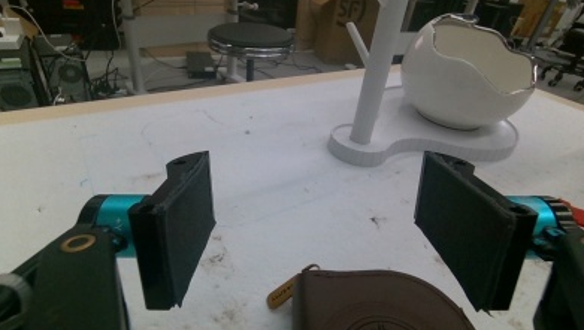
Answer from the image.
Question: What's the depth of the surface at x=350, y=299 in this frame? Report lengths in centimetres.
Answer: About 15.0 cm

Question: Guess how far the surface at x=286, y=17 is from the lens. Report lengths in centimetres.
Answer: About 269.4 cm

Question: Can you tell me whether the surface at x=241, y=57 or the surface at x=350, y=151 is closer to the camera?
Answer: The surface at x=350, y=151

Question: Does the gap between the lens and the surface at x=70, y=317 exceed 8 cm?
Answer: No

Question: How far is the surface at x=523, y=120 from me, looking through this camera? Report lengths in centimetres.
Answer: About 45.5 cm

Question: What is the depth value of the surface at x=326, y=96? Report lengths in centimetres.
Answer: About 43.3 cm

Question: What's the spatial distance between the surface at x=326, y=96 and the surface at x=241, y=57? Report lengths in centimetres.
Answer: About 69.4 cm

